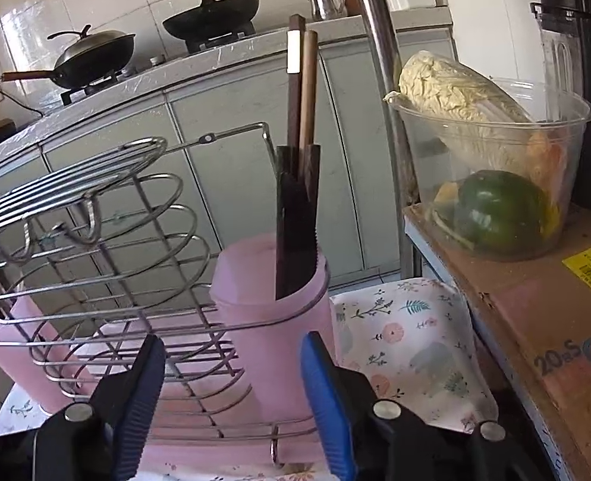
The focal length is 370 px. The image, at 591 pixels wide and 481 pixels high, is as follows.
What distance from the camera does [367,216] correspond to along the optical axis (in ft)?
3.39

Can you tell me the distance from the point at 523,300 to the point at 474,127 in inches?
7.33

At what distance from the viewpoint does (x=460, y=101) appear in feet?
1.15

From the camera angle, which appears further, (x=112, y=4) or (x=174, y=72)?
(x=112, y=4)

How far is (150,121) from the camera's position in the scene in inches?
32.45

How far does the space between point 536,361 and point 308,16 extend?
137.2cm

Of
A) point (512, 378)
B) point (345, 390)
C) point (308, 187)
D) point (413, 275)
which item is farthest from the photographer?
point (413, 275)

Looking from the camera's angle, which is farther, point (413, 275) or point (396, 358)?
point (413, 275)

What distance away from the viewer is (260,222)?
3.273 feet

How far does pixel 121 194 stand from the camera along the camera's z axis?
2.953 ft

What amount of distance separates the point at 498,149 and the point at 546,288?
154 millimetres

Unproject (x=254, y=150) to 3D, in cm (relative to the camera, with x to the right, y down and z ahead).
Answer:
(-9.9, -22.5, 90.0)

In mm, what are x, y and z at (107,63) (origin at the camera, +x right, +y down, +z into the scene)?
(-573, -571, 954)

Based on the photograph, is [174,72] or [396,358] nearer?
[396,358]

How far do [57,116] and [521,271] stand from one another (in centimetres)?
100.7

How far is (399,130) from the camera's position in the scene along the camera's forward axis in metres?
0.45

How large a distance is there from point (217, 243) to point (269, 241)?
2.738 ft

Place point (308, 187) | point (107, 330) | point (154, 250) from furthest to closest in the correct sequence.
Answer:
point (154, 250) → point (107, 330) → point (308, 187)

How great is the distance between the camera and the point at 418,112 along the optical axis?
0.38 metres

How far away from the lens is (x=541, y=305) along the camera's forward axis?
27.7 cm

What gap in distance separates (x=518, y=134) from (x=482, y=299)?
17.8cm

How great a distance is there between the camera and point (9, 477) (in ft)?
0.16

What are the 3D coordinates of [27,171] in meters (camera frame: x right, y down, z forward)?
(-0.743, -0.206, 0.818)
